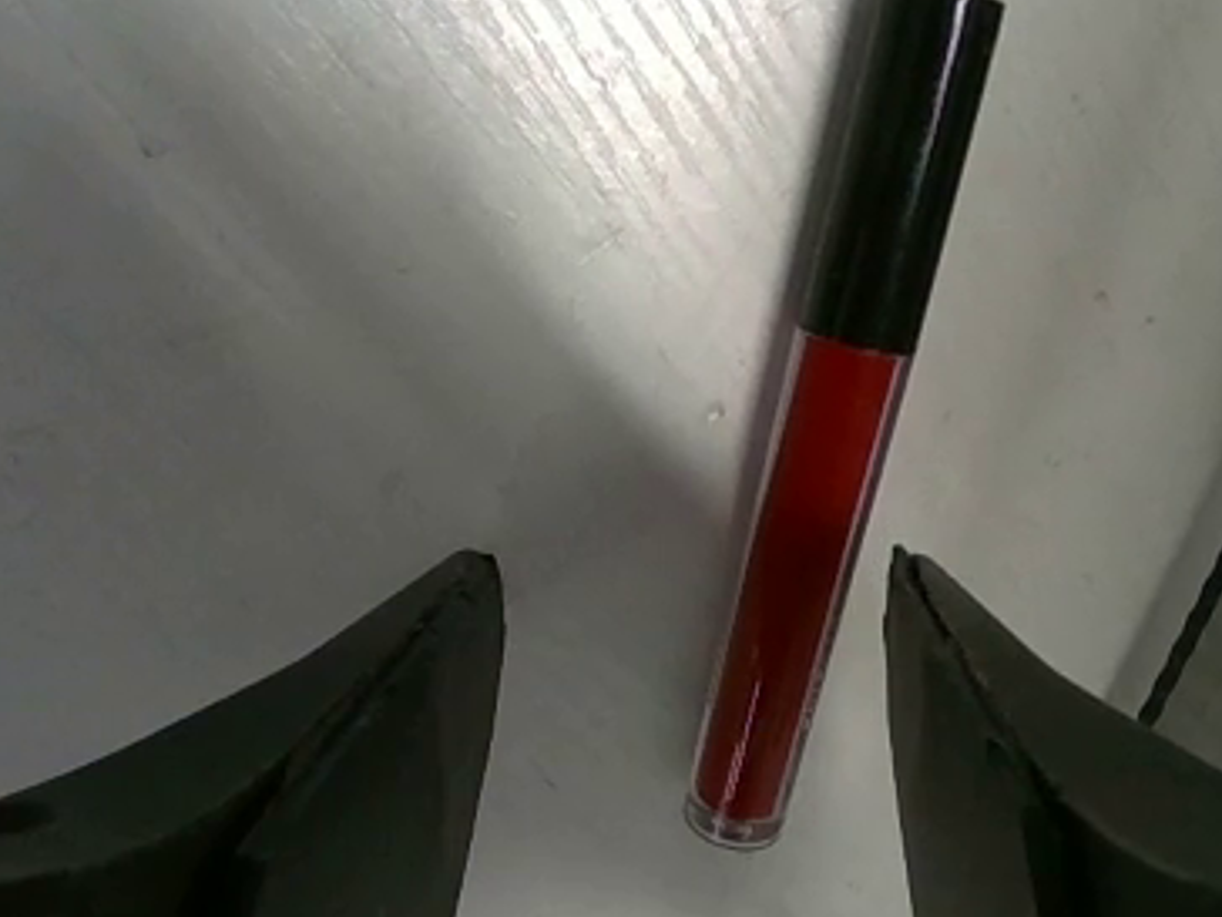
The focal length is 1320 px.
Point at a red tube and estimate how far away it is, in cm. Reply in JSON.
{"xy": [847, 391], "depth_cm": 14.4}
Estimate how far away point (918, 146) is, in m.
0.134
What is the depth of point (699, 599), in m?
0.161
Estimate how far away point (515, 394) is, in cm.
14.3
